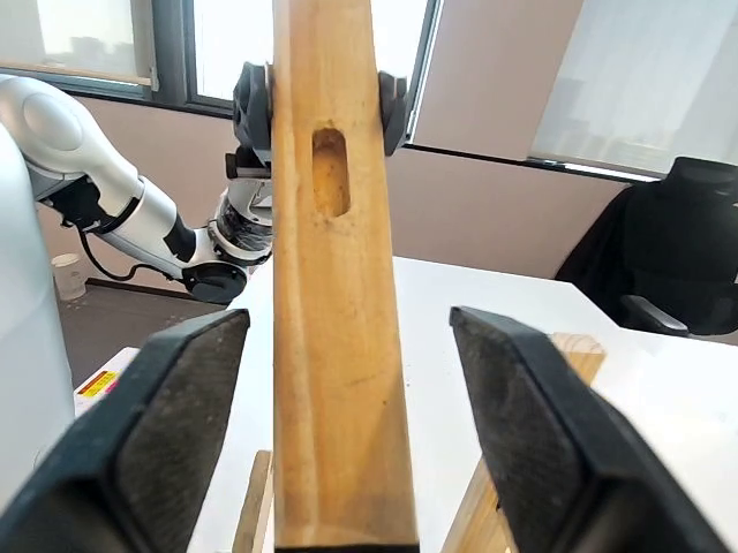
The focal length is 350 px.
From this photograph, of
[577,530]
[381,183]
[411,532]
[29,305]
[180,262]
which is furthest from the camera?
[180,262]

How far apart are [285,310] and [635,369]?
69.7 cm

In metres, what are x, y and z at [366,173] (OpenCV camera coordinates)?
(0.001, -0.039, 0.111)

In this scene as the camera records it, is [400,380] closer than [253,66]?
Yes

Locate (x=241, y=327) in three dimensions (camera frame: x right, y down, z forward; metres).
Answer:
(-0.034, 0.009, 0.099)

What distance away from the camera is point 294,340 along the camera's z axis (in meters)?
0.095

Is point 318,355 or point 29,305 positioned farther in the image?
point 29,305

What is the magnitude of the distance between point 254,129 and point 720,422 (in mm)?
710

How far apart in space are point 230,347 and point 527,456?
0.236 ft

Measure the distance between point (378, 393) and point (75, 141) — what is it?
340mm

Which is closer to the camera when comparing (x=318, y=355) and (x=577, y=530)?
(x=577, y=530)

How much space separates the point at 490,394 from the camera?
0.265 ft

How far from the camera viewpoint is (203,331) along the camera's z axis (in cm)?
8.0

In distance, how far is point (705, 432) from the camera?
1.564 feet

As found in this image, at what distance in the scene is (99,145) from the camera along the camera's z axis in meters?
0.302

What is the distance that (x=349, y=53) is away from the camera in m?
0.120

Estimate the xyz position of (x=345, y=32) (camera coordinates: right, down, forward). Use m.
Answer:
(-0.006, -0.092, 0.122)

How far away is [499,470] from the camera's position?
77 mm

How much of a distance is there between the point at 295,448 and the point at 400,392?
0.030 meters

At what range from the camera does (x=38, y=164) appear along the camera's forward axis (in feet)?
0.898

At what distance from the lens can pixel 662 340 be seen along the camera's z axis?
68.9 centimetres

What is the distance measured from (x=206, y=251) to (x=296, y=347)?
35.8 cm

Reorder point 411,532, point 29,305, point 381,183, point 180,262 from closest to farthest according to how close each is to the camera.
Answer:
1. point 411,532
2. point 381,183
3. point 29,305
4. point 180,262
